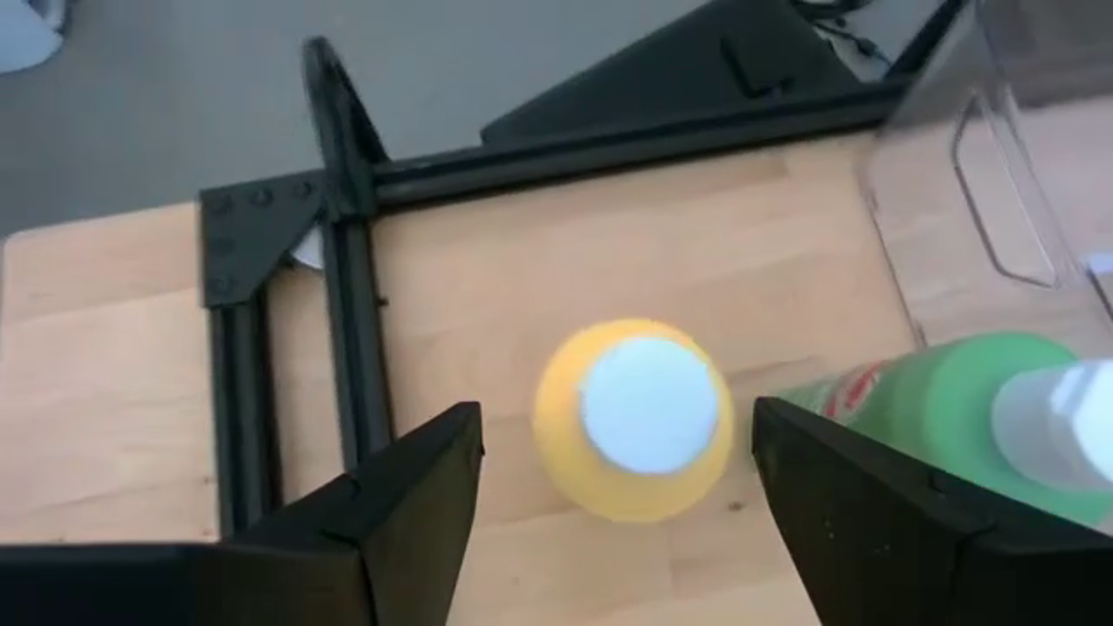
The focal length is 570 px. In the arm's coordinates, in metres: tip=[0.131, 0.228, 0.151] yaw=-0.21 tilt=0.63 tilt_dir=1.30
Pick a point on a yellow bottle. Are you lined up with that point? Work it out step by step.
Yellow bottle: at (635, 419)
Going straight down, the gripper lands at: (613, 416)
Offset right in the image ≈ 0.003 m
Offset up in the image ≈ -0.001 m
Image right, in the arm's axes = (cos(yaw), sin(yaw)) = (cos(-0.21), sin(-0.21)) = (0.978, -0.208)
Image up, in the arm's axes = (-sin(yaw), cos(yaw)) = (0.208, 0.978)
Move = offset right × image right + offset up × image up = 0.003 × (0.978, -0.208) + (-0.001) × (0.208, 0.978) = (0.003, -0.002) m
New position = tip + move = (0.131, 0.228) + (0.003, -0.002) = (0.134, 0.226) m
Length of the move = √(0.003² + (-0.002)²) = 0.004 m
Lined up (within 0.02 m)? 0.004 < 0.02, so yes
